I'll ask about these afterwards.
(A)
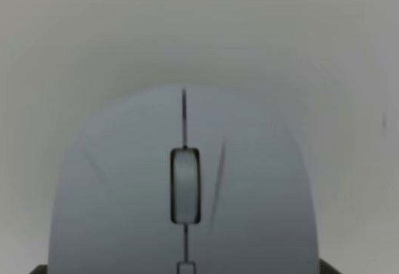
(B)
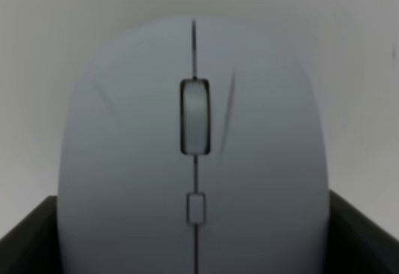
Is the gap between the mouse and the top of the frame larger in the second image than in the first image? no
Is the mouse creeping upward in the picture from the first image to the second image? yes
